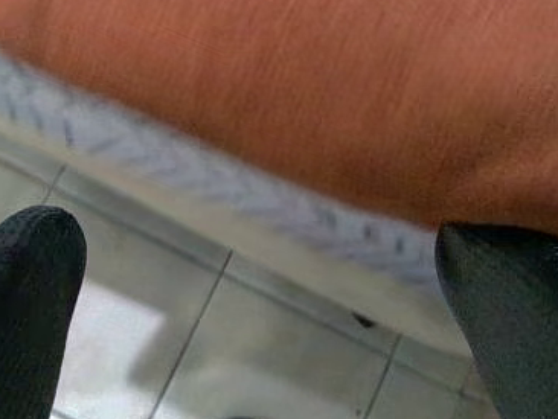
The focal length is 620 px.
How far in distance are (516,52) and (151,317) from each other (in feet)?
1.856

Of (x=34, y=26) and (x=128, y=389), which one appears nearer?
(x=34, y=26)

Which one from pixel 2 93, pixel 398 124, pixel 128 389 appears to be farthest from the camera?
pixel 128 389

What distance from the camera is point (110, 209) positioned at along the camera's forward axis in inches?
24.16

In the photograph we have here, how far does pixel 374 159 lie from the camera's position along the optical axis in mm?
86

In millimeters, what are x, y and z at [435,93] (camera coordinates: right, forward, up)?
(19, 79, 15)

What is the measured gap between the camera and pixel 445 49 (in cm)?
7.7

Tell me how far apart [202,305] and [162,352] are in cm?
6.0

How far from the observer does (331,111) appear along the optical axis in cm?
8.4

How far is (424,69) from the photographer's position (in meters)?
0.078

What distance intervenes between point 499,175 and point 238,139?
37mm

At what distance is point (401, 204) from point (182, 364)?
544mm

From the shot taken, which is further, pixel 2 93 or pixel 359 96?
pixel 2 93

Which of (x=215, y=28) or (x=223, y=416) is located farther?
(x=223, y=416)

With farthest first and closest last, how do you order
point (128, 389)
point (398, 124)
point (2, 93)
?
point (128, 389) > point (2, 93) > point (398, 124)

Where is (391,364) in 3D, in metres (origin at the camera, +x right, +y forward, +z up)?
(0.109, 0.627, -0.154)

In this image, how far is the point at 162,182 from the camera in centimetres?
32.3

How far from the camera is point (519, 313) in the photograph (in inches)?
3.13

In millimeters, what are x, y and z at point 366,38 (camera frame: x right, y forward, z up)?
(11, 79, 22)

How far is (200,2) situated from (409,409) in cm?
60.2

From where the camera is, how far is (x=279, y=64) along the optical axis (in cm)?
8.3

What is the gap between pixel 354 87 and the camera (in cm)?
8.2

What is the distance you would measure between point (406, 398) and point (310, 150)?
58.3 centimetres
